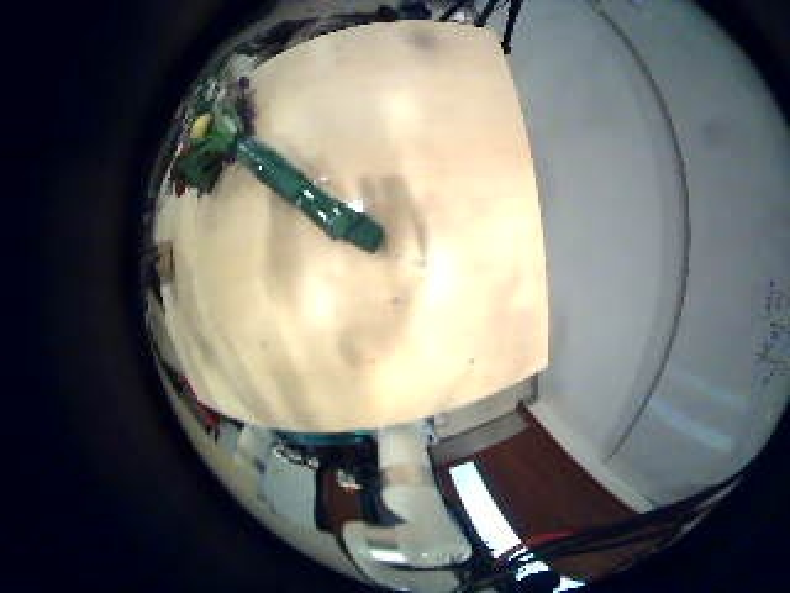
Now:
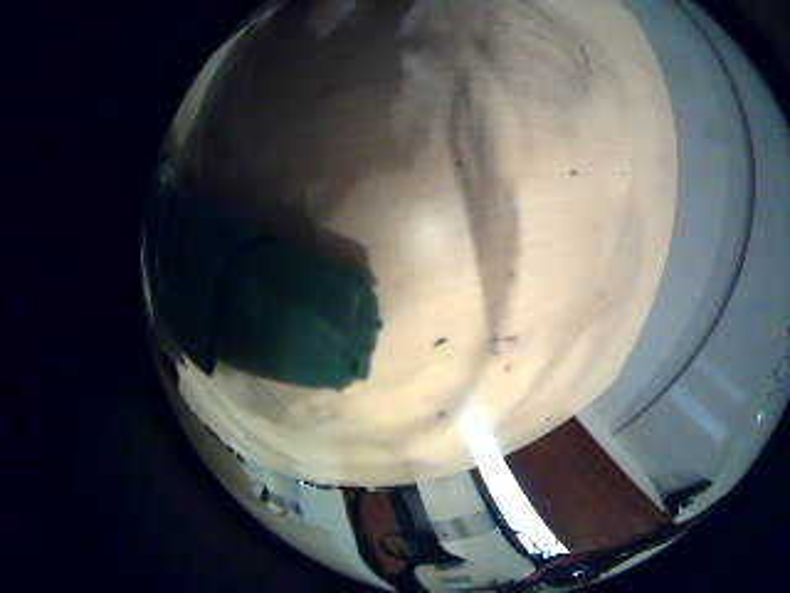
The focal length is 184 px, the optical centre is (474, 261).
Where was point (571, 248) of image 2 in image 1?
[440, 239]
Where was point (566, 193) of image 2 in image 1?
[435, 223]
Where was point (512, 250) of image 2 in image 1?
[418, 237]
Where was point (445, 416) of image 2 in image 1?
[397, 304]
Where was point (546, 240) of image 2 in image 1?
[429, 235]
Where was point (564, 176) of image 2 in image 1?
[434, 218]
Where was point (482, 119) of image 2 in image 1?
[411, 207]
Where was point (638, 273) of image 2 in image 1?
[496, 257]
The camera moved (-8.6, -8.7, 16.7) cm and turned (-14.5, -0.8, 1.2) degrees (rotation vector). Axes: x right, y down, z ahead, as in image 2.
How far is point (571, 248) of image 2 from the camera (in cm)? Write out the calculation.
Match in image 1: (440, 239)
Lens distortion: small
With the camera's turn undone = (440, 239) rotated by (14.5, 0.8, -1.2) degrees = (440, 190)
Disparity in x = 440 - 571 = -131 px
Pixels from centre = 440 - 474 = -34 px
Depth = (focal length * move right - pixels from centre * move ahead) / disparity = (184 * (-8.6) - (-34) * 16.7) / (-131) = (-1582.4 - (-567.8)) / (-131) = -1014.6 / (-131) = 7.7 cm
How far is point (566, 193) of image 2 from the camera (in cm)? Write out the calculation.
Match in image 1: (435, 223)
Lens distortion: too large to triangulate
Estimated depth ~ 6.2 cm
